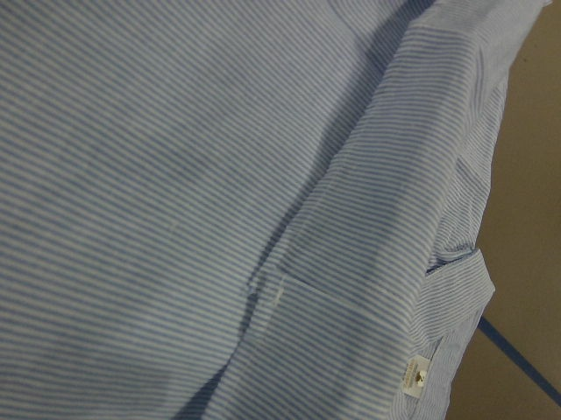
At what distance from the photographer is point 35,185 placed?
0.118 meters

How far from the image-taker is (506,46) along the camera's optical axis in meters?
0.207

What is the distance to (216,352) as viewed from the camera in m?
0.162

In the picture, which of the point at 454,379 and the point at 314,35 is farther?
the point at 454,379

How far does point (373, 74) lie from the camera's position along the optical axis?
8.54 inches

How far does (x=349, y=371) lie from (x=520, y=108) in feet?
0.857

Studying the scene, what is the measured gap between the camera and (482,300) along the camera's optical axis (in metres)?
0.279

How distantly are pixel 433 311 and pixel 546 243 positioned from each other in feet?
0.558

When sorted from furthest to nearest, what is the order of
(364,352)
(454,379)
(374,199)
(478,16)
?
(454,379)
(478,16)
(374,199)
(364,352)

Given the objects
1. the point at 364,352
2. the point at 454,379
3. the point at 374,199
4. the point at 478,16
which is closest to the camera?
the point at 364,352

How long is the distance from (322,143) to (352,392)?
111 mm

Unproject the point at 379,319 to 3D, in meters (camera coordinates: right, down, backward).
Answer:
(0.037, 0.042, -0.155)

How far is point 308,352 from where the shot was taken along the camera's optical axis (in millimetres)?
158

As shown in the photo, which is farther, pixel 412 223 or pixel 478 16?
pixel 478 16

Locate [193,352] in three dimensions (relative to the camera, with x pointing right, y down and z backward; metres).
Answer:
(-0.034, 0.055, -0.155)

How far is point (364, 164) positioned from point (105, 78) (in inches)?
4.40

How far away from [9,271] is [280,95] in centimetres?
12.2

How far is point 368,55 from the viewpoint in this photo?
21.4 cm

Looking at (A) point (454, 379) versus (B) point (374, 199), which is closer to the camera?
(B) point (374, 199)

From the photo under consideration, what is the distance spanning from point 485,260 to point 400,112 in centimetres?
16.9

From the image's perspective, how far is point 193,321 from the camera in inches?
6.06

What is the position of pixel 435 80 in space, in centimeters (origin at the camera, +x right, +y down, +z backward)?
(7.0, -5.9, -18.6)

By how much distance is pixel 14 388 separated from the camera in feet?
0.393
